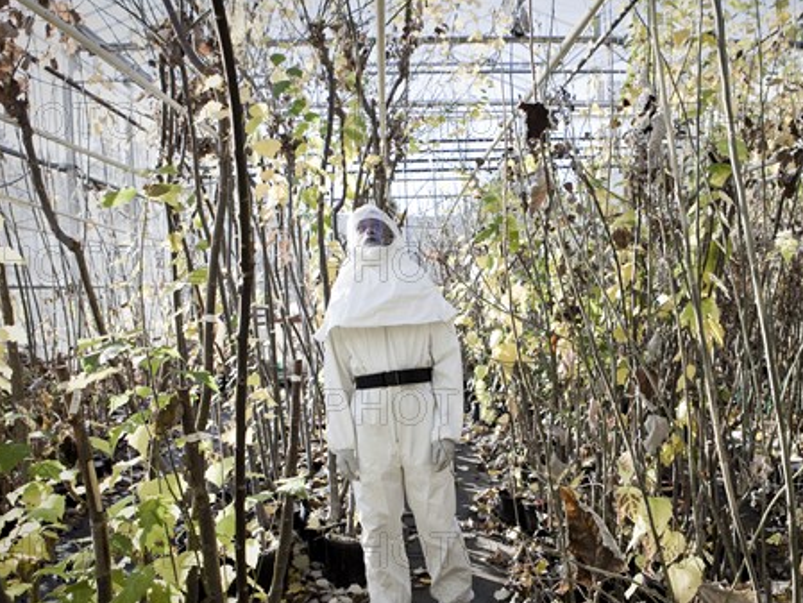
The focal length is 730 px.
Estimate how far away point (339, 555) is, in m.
3.051
